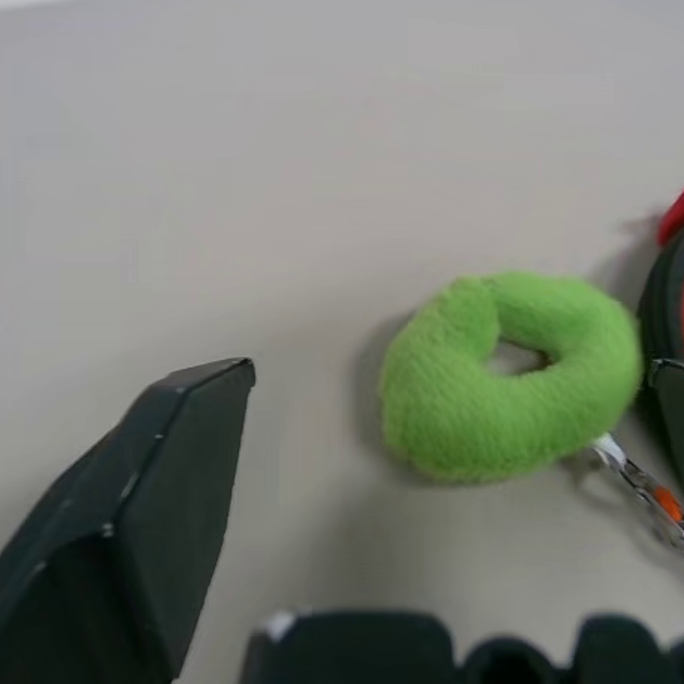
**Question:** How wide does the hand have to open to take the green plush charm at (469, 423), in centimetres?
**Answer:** Approximately 6.6 cm.

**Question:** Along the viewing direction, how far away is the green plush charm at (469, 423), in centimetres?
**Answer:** Approximately 13.7 cm.

